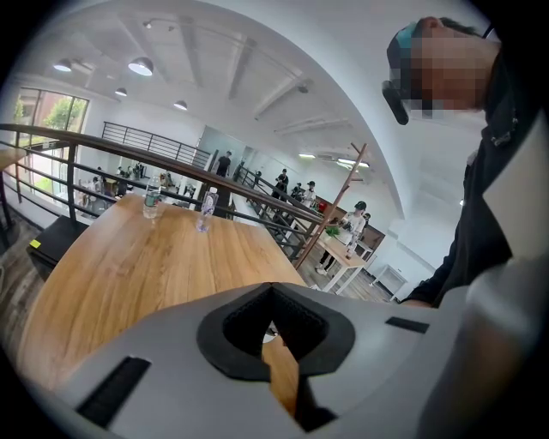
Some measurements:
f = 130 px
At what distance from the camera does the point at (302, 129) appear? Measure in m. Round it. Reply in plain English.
I'd say 3.8 m.
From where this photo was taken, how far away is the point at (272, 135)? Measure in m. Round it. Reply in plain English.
I'd say 5.1 m.
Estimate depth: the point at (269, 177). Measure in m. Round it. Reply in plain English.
Maybe 5.5 m.
